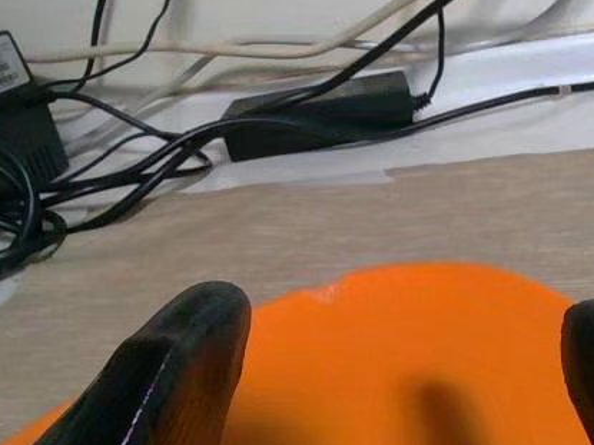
estimated depth of the spot at (319, 96) = 41.5 cm
nearer the camera, the spot at (302, 150) or the plate @ (398, 425) = the plate @ (398, 425)
less depth (the spot at (221, 49) vs the spot at (447, 439)) = the spot at (447, 439)
the spot at (163, 87) depth (from camera) = 48.6 cm
farther item, the spot at (581, 185) vs the spot at (162, 364) = the spot at (581, 185)
